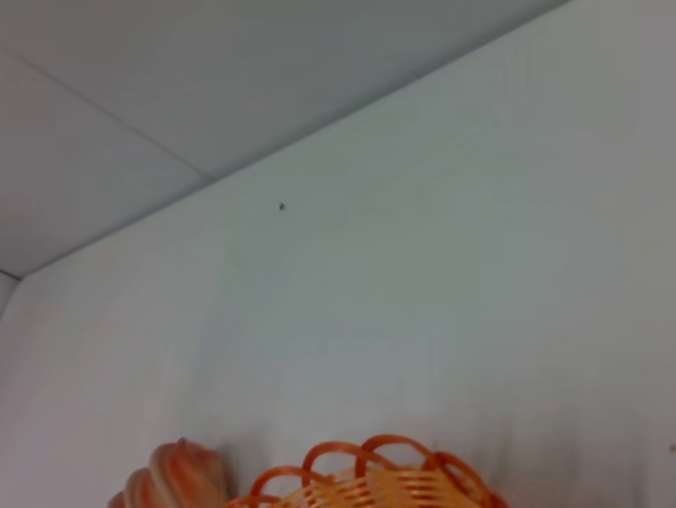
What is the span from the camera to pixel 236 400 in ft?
1.297

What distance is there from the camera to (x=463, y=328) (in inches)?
11.55

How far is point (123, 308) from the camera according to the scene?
0.583 meters

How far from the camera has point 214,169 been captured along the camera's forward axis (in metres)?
0.556

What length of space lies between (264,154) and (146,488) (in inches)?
10.40

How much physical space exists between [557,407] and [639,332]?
3.8cm

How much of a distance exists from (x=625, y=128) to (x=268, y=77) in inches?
9.55

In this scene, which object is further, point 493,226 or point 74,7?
point 74,7

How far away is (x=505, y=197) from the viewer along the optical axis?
310 millimetres

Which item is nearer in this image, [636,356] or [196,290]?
[636,356]

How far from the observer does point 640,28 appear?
298 millimetres

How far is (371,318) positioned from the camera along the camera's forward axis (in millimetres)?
341

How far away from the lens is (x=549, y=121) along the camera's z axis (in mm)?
313

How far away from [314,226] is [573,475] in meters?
0.233

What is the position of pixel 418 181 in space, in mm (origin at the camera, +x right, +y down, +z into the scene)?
(43, -38, 364)

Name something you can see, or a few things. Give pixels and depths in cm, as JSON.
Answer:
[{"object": "bread", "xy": [171, 488], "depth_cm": 33.9}]

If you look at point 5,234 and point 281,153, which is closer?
point 281,153

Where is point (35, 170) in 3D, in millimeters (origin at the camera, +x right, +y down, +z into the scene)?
(-265, -73, 614)
